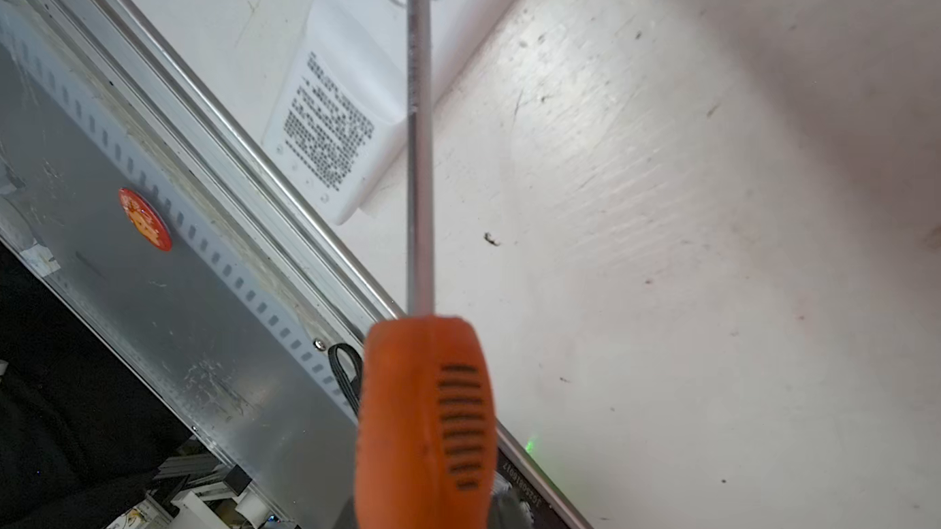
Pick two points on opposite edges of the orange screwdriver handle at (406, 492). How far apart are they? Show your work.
True span ≈ 1.8 cm
Endpoints: (355, 492), (489, 492)
Apparent span = 489 − 355 = 134 px
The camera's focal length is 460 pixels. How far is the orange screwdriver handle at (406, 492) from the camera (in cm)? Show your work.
Distance = focal length × true span / apparent span = 460 × 1.8 / 134 = 6.2 cm
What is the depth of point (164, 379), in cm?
56.6
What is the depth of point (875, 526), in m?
0.163
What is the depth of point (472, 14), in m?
0.126
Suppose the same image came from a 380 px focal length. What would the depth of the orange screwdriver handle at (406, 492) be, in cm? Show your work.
Distance = focal length × true span / apparent span = 380 × 1.8 / 134 = 5.1 cm
